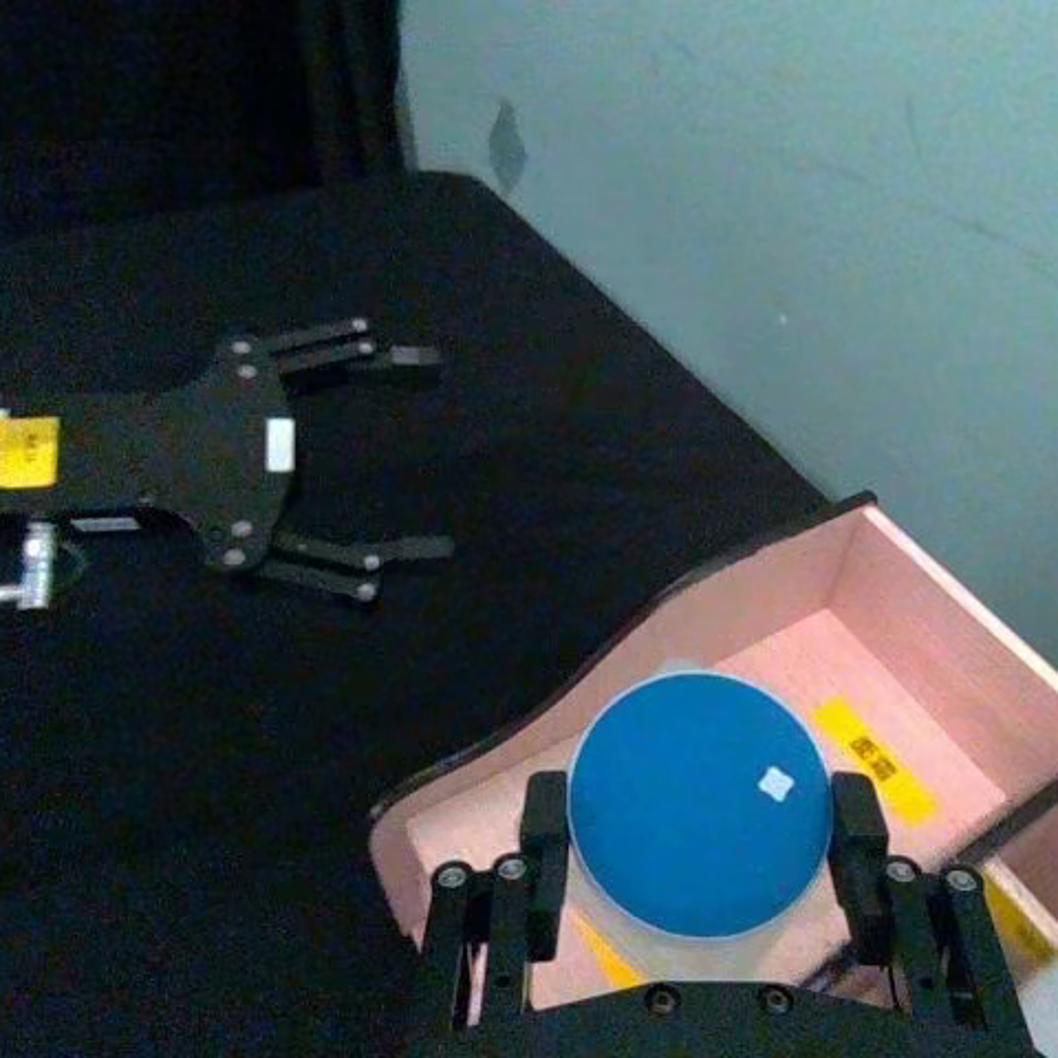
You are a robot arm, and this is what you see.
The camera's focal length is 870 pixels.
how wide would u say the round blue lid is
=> Approx. 1.8 in.
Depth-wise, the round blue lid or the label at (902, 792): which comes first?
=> The round blue lid.
